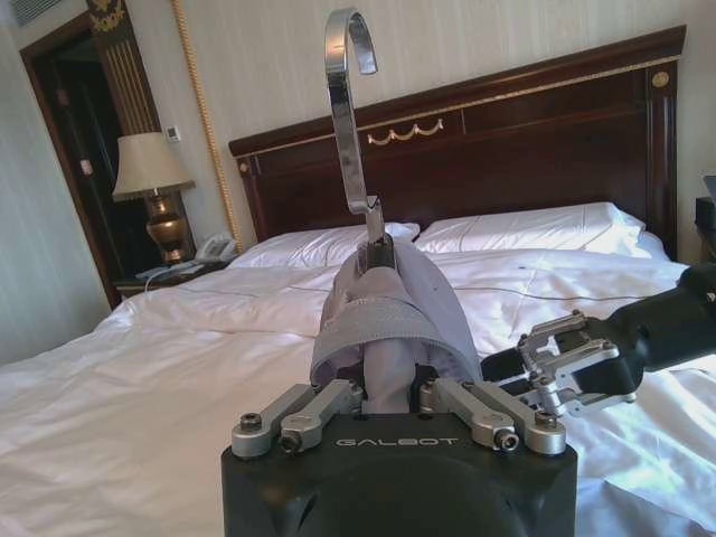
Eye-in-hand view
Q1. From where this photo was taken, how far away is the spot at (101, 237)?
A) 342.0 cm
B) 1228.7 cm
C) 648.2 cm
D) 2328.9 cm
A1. A) 342.0 cm

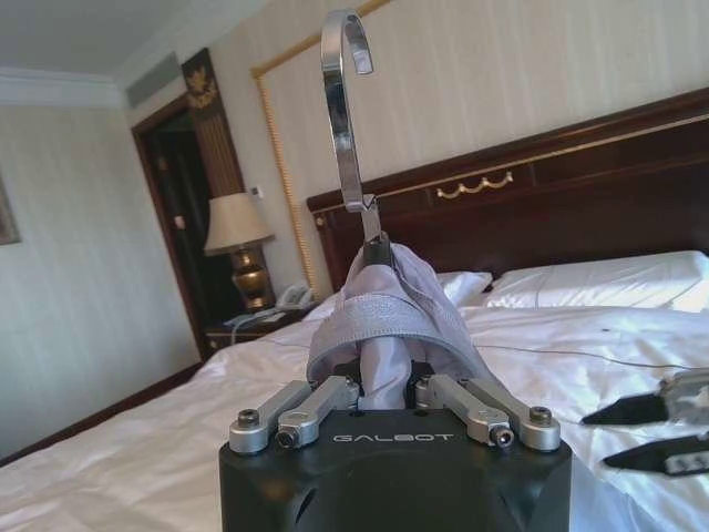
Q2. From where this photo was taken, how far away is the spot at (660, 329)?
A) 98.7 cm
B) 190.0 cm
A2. A) 98.7 cm

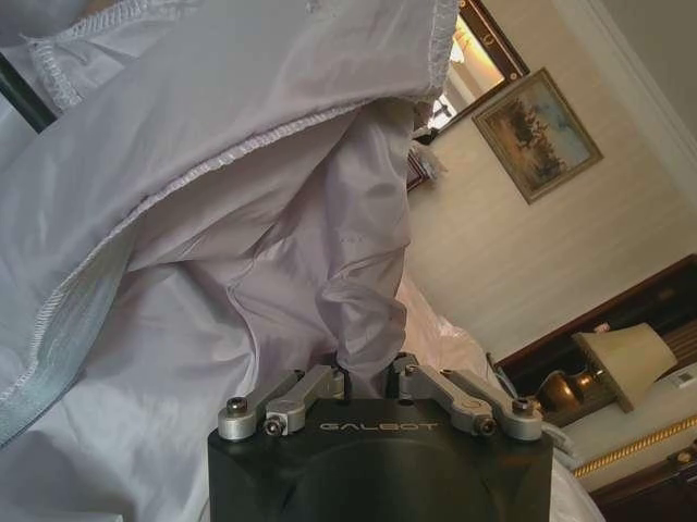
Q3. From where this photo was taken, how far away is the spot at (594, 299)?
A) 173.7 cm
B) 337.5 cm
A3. B) 337.5 cm

